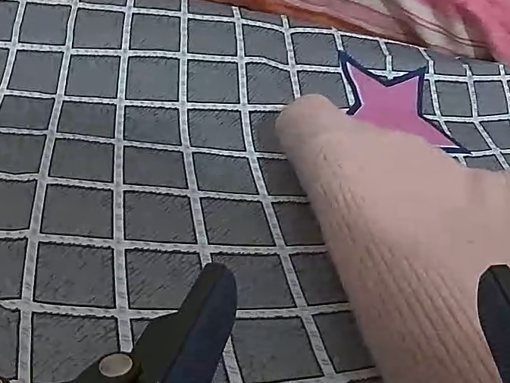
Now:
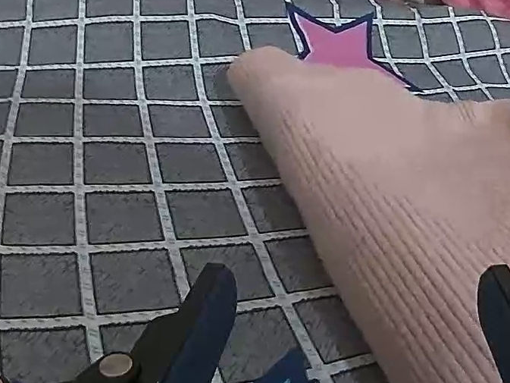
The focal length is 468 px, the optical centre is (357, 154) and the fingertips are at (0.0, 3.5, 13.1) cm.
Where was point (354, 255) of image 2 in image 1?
[394, 328]
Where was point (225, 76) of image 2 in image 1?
[273, 126]
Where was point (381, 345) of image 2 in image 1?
out of view
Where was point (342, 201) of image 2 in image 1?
[385, 271]
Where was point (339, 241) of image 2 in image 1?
[380, 313]
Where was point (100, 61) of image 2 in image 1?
[143, 98]
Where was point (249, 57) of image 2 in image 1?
[298, 106]
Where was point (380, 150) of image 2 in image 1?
[422, 215]
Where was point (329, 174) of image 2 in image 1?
[372, 240]
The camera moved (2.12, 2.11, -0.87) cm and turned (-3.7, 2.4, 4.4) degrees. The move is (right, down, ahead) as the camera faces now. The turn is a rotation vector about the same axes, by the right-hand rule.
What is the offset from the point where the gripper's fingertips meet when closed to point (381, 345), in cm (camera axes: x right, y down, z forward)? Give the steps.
In image 1: out of view, so can't triangulate
Estimated depth ≈ 18.0 cm
Right of the camera ≈ 1.0 cm
Down from the camera ≈ 7.8 cm
Offset = (right, down, depth) - fingertips = (1.0, 7.8, 18.0) - (0.0, 3.5, 13.1) = (1.0, 4.3, 4.9) cm
Would the fingertips close on that exact spot? no
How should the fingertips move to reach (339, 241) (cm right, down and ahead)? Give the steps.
In image 1: (380, 313)
Lens distortion: too large to triangulate
Estimated depth ≈ 20.7 cm
Right of the camera = (x - centre x) × depth / focal length = (339 - 357) × 20.7 / 468 = -0.8 cm
Down from the camera = (y - centre y) × depth / focal length = (241 - 154) × 20.7 / 468 = 3.8 cm
Offset = (right, down, depth) - fingertips = (-0.8, 3.8, 20.7) - (0.0, 3.5, 13.1) = (-0.8, 0.3, 7.6) cm
Would the fingertips close on that exact spot? no
